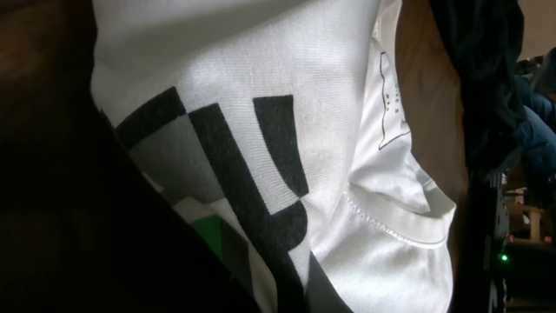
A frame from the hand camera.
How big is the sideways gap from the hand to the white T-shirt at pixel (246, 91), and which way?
Left by 0.8 cm.
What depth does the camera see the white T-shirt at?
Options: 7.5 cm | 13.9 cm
7.5 cm
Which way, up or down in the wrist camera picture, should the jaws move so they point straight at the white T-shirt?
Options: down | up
up
